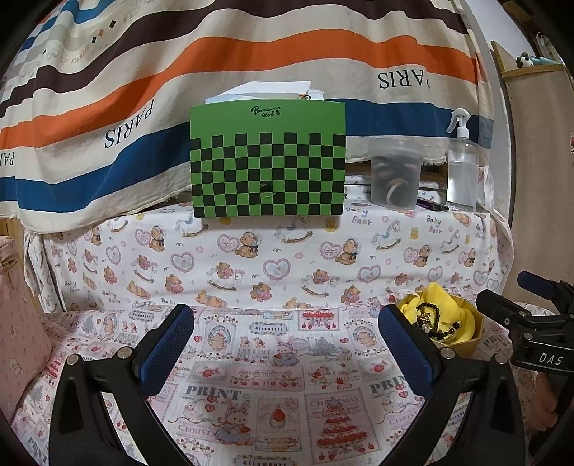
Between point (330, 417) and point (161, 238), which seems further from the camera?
point (161, 238)

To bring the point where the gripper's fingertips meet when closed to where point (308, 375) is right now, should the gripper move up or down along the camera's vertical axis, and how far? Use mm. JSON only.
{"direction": "down", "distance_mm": 100}

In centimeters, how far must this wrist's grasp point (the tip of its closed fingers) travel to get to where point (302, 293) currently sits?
18.5

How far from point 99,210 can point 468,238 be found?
61.3 cm

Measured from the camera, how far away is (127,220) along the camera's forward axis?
26.1 centimetres

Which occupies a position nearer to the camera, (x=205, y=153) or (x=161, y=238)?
(x=205, y=153)

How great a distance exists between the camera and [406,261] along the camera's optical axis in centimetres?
30.0

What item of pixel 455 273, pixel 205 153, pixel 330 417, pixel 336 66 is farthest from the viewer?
pixel 455 273

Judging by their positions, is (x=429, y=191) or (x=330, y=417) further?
(x=429, y=191)

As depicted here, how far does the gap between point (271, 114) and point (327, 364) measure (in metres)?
0.27

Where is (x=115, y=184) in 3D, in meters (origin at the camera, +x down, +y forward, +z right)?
(-0.084, 0.241, -0.249)

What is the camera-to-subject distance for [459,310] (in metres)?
0.22

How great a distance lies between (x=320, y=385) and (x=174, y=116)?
0.37m

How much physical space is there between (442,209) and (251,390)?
0.38m

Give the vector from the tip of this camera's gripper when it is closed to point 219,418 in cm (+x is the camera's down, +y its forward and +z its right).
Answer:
(11.3, 0.3, -5.7)

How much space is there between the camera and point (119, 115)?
23.8 cm

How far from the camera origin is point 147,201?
0.922 ft

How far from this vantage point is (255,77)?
0.31 metres

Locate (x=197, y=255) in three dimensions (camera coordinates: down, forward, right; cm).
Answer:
(1.8, 28.2, -12.2)

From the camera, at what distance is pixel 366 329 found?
0.25 metres

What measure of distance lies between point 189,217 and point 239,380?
0.668ft

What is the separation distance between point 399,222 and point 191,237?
0.28 metres

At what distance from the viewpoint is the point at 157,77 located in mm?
235

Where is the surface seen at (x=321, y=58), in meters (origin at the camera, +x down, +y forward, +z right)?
(-0.305, 0.270, 0.058)

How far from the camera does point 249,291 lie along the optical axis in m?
0.30

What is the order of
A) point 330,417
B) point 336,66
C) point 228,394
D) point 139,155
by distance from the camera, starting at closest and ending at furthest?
point 330,417 < point 228,394 < point 139,155 < point 336,66

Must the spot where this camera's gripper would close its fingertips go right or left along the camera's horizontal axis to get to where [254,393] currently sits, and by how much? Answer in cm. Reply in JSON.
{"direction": "left", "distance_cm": 3.0}
